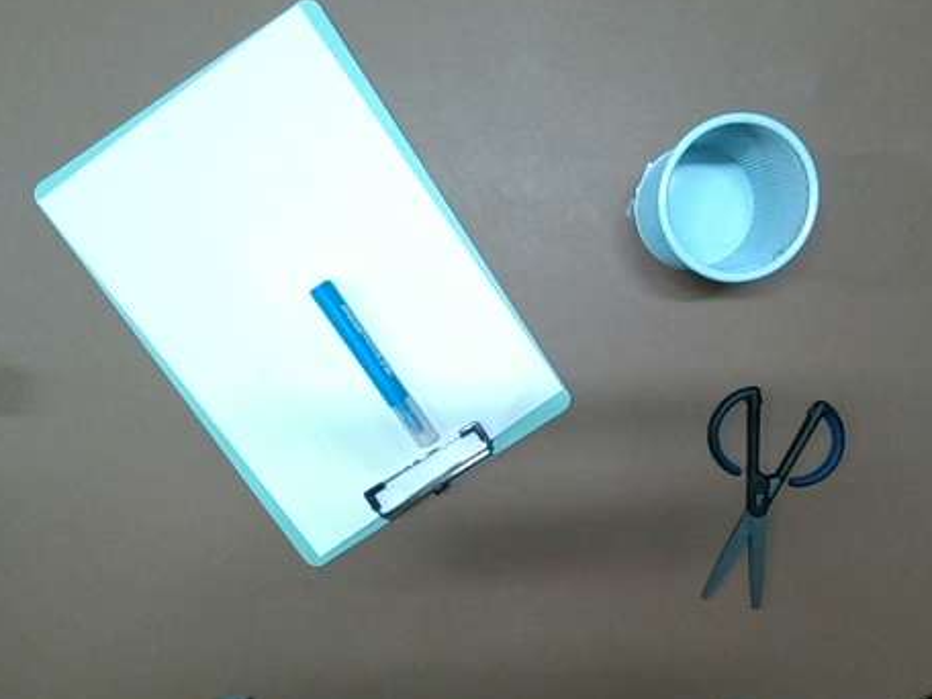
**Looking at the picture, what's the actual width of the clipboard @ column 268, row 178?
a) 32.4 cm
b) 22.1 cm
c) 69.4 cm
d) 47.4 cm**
b

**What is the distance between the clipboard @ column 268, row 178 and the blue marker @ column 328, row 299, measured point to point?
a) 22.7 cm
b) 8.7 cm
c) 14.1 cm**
b

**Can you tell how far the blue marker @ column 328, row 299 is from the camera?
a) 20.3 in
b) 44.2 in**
a

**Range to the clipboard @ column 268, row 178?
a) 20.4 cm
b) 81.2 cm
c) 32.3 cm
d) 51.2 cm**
d

